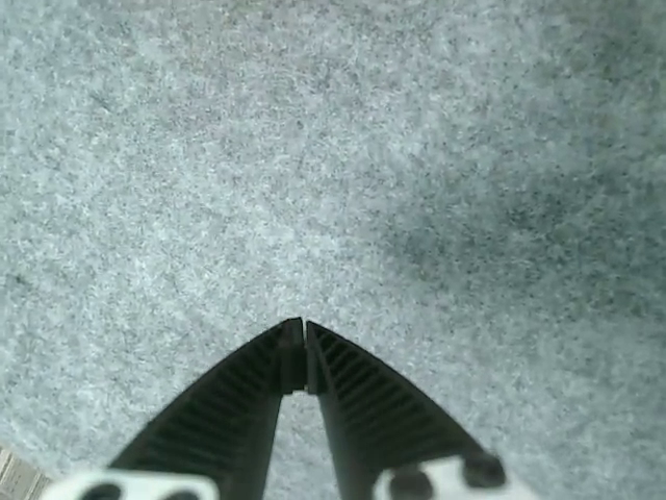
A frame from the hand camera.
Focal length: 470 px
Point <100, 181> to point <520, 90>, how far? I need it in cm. Best guess: 15.4 cm.
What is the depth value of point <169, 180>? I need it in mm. Around 176 mm.
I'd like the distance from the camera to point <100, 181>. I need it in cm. About 18.0 cm from the camera.
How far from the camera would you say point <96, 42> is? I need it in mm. Depth: 169 mm.
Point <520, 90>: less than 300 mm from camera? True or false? true
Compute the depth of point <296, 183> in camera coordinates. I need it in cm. The camera is 16.9 cm from point <296, 183>.
